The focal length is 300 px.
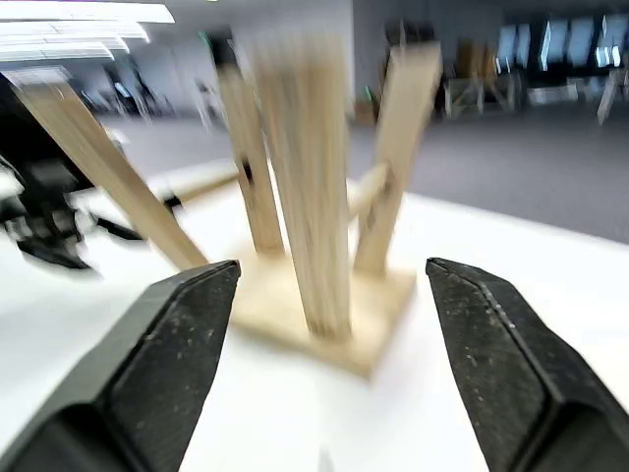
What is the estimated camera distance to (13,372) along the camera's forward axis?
27.1 centimetres

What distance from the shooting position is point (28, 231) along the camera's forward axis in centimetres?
27.3

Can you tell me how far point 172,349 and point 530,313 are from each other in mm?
75

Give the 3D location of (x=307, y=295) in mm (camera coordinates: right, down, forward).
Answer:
(-15, 35, 229)

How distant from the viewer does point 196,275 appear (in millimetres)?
77

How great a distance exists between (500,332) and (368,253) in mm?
252

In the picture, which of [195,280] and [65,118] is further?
[65,118]

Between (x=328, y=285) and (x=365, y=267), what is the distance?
0.376ft

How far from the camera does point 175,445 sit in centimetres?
6.3

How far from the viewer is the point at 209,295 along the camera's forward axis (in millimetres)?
81

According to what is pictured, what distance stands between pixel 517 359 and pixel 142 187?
0.779 feet

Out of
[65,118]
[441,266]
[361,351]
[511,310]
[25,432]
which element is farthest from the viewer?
[361,351]

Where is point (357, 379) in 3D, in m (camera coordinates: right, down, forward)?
(0.025, 0.102, 0.236)

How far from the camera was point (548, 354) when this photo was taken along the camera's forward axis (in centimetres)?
5.4

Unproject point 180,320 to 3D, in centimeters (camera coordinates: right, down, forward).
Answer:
(-3.2, 1.5, 6.6)

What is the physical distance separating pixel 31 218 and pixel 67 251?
0.04 metres

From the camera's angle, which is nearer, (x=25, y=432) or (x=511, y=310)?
(x=25, y=432)

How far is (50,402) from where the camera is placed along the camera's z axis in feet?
0.15

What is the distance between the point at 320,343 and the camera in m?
0.25

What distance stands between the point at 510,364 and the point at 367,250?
253 millimetres

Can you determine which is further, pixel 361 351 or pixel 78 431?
pixel 361 351

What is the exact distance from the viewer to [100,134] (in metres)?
0.19

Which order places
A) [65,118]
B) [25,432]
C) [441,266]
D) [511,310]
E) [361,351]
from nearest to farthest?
1. [25,432]
2. [511,310]
3. [441,266]
4. [65,118]
5. [361,351]
